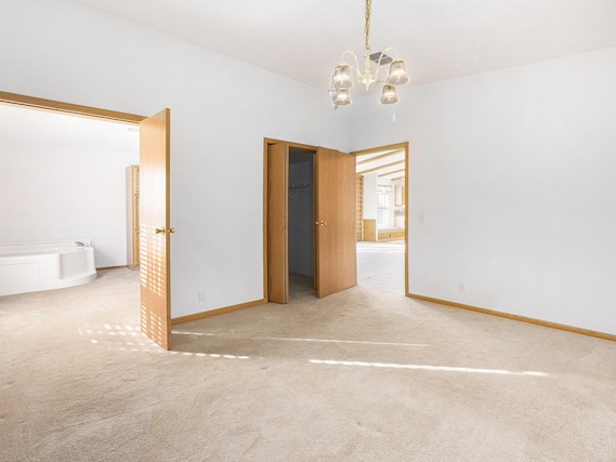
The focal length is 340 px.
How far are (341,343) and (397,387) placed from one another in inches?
32.9

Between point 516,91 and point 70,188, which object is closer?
point 516,91

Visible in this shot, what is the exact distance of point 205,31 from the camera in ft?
11.0

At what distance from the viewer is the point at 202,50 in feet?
12.2

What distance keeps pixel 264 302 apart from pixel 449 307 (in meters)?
2.31

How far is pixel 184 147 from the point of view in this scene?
3.63 m

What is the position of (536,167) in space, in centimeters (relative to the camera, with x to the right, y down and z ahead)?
(242, -67, 353)

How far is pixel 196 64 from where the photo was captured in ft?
12.1

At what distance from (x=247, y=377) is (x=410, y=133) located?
363 centimetres

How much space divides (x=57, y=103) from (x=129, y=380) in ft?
7.49

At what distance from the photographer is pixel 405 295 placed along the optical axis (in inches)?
184

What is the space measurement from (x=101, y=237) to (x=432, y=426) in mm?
7192

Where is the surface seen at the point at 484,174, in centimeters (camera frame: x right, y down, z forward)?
(206, -66, 391)

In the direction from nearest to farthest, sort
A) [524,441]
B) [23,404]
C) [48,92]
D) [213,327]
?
1. [524,441]
2. [23,404]
3. [48,92]
4. [213,327]

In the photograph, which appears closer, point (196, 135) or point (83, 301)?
point (196, 135)

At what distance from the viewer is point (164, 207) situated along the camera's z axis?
9.63ft

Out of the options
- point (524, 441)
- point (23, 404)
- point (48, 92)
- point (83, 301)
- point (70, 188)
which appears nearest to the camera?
point (524, 441)

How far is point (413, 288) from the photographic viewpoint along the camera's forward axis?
4.61 m

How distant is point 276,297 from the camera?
441 centimetres

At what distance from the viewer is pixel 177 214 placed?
360cm

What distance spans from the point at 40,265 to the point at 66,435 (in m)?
4.42

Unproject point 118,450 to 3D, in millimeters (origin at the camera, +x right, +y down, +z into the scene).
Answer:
(-937, 1091, 1741)
